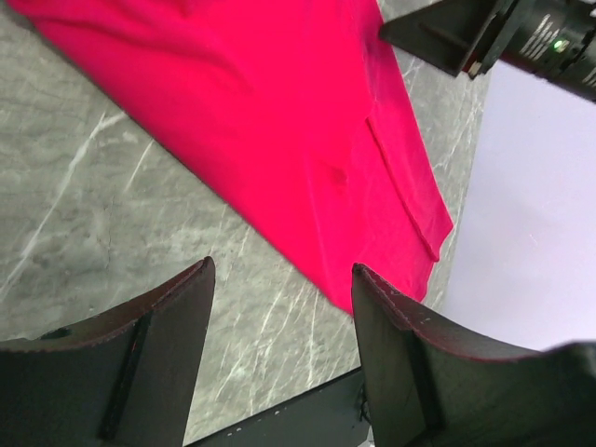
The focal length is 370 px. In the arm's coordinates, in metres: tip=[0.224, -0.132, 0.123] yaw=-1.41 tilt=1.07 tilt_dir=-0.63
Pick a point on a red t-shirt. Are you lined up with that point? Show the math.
Red t-shirt: pixel (277, 100)
Where the gripper would land, going straight down: (137, 229)
Gap right in the image ~ 0.117 m
Gap up in the image ~ 0.085 m
Image right, in the arm's axes = (cos(yaw), sin(yaw)) = (cos(-1.41), sin(-1.41)) = (0.160, -0.987)
Image up, in the arm's axes = (-sin(yaw), cos(yaw)) = (0.987, 0.160)
Move = gap right * image right + gap up * image up = 0.117 * (0.160, -0.987) + 0.085 * (0.987, 0.160) = (0.103, -0.102) m
New position = tip + move = (0.224, -0.132) + (0.103, -0.102) = (0.327, -0.234) m
Distance to move = sqrt(0.103**2 + (-0.102)**2) = 0.145 m
Lined up (within 0.02 m)? 0.145 >= 0.02, so no
